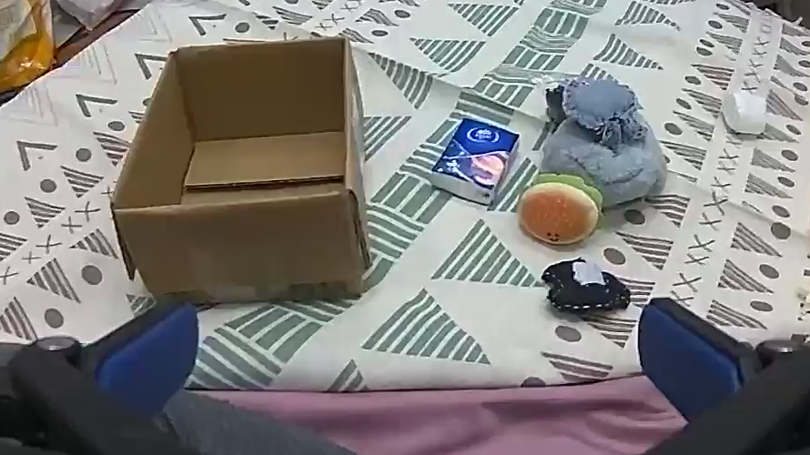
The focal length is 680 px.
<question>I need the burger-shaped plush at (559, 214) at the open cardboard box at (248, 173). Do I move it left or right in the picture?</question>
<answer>Left.</answer>
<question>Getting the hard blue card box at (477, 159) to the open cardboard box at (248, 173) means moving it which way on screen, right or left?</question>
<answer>Left.</answer>
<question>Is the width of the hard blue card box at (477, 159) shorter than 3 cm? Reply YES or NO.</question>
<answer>NO.</answer>
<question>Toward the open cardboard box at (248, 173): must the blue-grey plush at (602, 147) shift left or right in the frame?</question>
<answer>Left.</answer>
